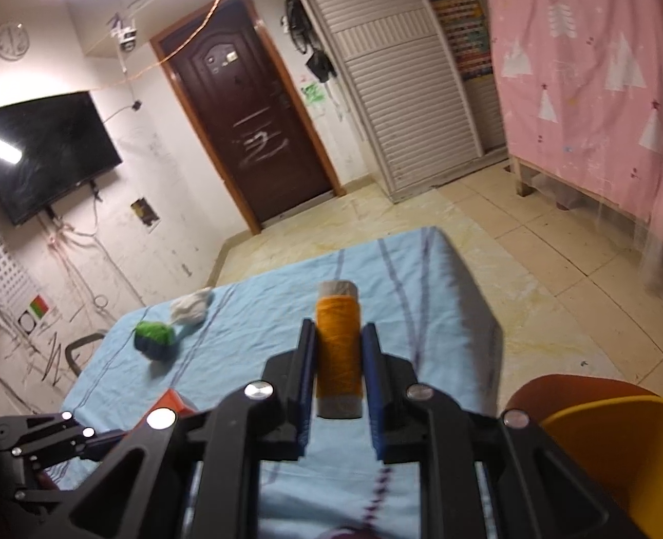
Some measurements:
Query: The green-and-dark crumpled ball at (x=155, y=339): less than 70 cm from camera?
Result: Yes.
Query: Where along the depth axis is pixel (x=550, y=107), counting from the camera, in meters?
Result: The camera is 0.986 m from pixel (x=550, y=107).
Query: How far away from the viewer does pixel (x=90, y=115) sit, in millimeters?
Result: Close to 1267 mm.
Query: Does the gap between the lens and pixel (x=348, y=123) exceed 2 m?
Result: Yes.
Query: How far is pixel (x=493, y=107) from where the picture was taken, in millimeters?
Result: 1838 mm, roughly.
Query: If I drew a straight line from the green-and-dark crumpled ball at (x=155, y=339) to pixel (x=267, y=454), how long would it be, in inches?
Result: Around 12.6 in.
